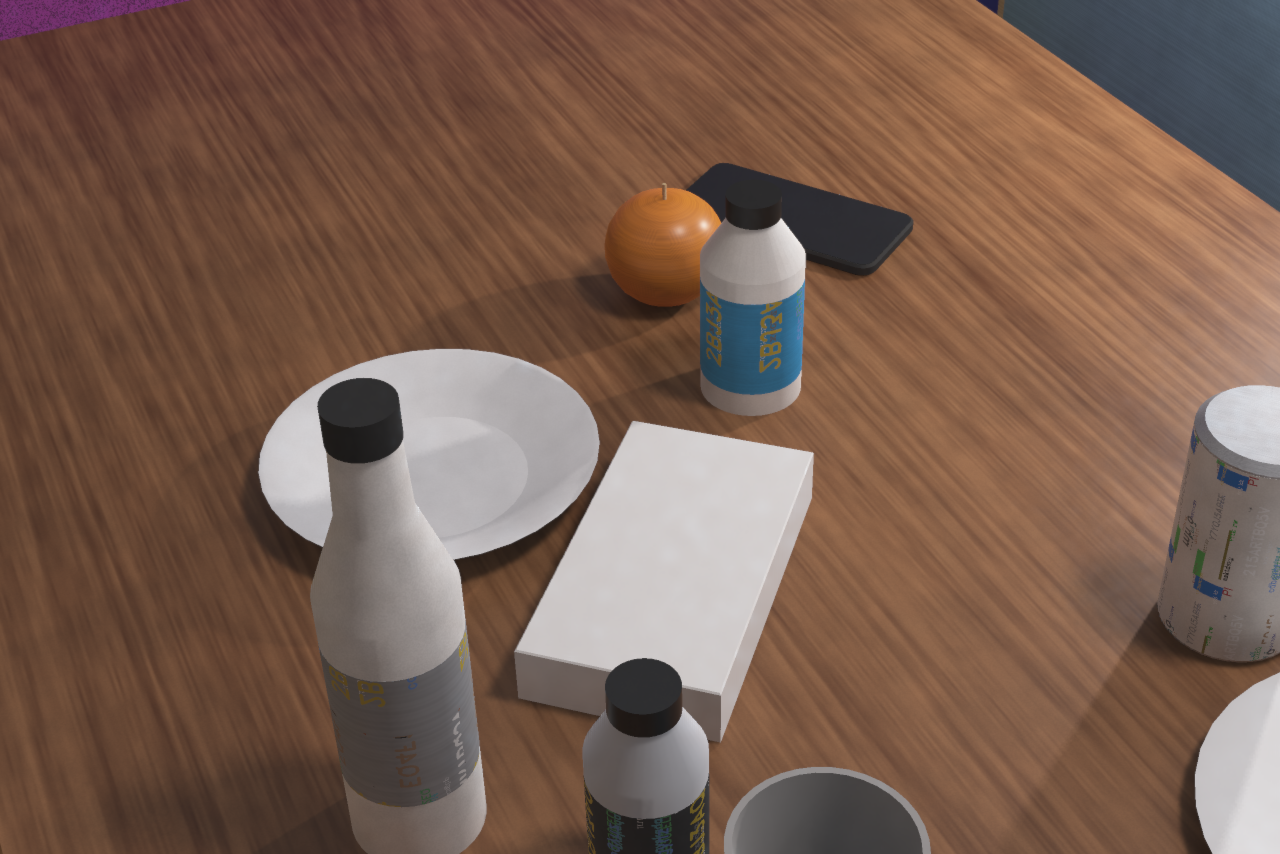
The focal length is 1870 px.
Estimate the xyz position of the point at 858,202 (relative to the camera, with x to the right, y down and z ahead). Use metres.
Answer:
(0.142, -0.146, 1.210)

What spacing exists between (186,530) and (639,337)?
0.292 metres

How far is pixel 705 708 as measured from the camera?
847 millimetres

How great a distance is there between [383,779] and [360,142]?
2.098ft

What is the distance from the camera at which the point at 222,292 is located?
1160mm

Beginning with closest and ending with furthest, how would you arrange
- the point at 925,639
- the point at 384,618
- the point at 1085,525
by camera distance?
the point at 384,618 < the point at 925,639 < the point at 1085,525

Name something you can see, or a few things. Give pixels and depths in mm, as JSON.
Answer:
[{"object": "phone", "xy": [819, 219], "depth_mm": 1195}]

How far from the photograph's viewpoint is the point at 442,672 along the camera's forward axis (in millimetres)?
746

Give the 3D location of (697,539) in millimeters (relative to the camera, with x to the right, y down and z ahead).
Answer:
(28, 55, 920)

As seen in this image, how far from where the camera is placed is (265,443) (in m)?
1.004

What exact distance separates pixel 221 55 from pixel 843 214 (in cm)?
51.7

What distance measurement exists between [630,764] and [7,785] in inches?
12.27

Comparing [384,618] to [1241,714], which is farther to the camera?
[1241,714]

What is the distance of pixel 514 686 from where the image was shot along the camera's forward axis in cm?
89.0

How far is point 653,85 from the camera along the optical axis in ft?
4.458

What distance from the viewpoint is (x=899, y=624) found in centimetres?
91.7

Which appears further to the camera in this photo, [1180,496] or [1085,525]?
[1085,525]

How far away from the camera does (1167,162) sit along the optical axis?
125.6 centimetres
